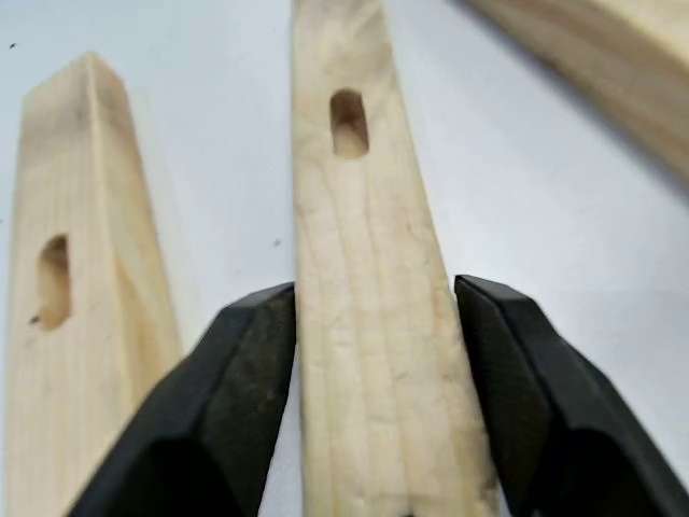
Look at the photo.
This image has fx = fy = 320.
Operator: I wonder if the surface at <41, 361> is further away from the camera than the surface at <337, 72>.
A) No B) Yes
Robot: A
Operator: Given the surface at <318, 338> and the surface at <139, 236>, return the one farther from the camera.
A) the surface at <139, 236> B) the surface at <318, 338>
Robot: A
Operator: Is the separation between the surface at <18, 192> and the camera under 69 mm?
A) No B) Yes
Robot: A
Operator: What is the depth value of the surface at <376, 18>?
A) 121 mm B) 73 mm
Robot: A
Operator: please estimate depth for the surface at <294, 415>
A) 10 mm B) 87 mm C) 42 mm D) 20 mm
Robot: B
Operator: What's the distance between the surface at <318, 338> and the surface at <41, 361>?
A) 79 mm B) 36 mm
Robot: A
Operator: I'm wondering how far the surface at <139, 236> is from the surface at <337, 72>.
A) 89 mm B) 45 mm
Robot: A
